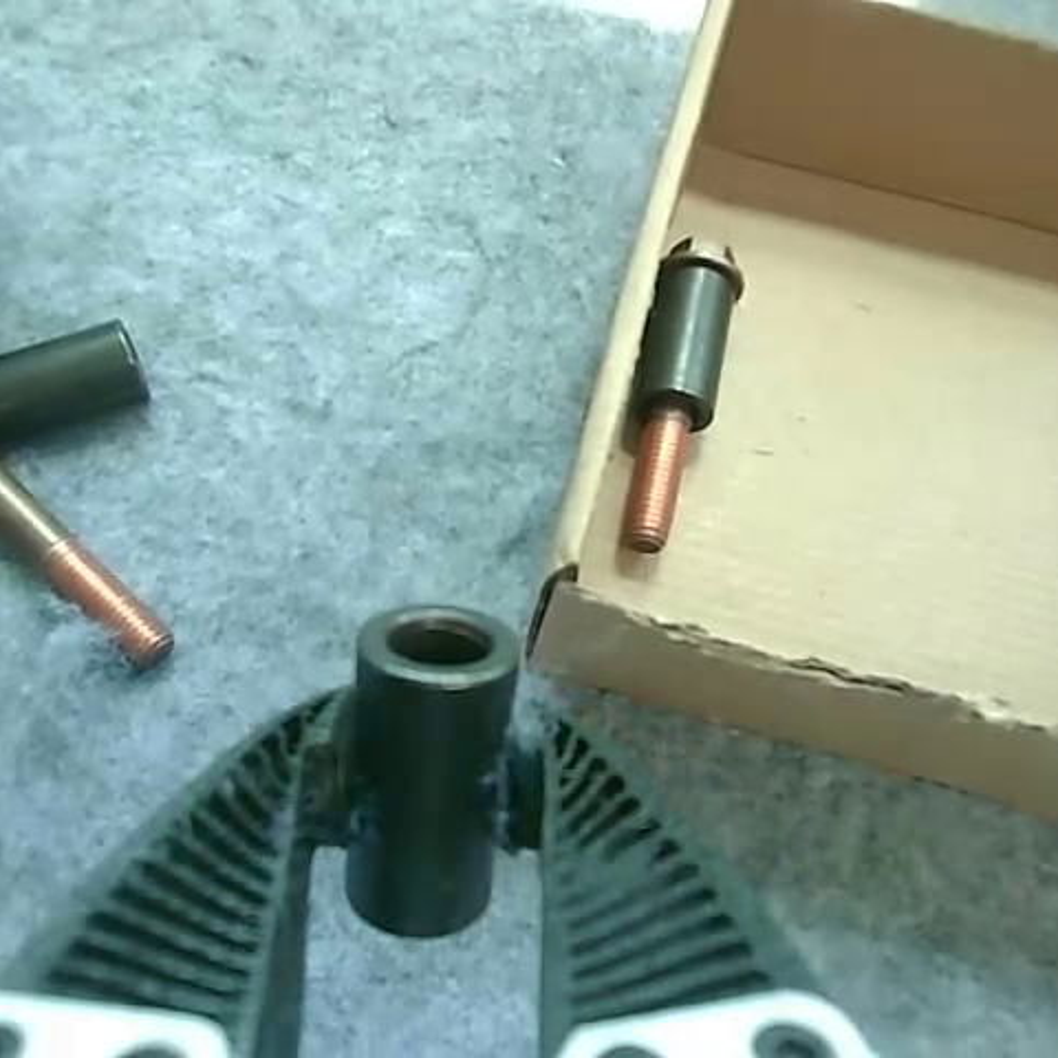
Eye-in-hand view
The true width of the black sleeve is 17 mm.
The actual length of the black sleeve is close to 40 mm.
